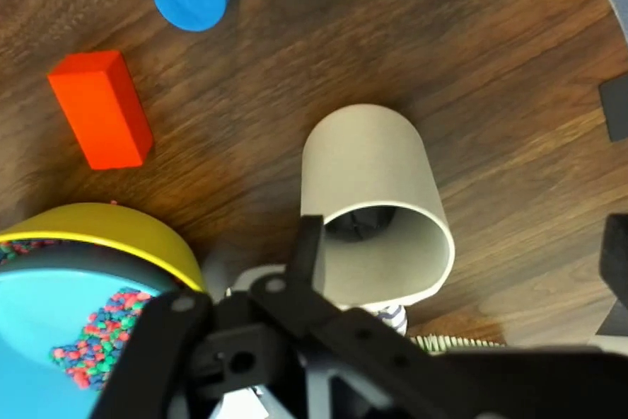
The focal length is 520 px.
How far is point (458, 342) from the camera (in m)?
0.482
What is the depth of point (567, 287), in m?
0.448
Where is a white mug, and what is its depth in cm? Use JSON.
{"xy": [365, 157], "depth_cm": 27.3}
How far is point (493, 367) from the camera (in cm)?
9.2
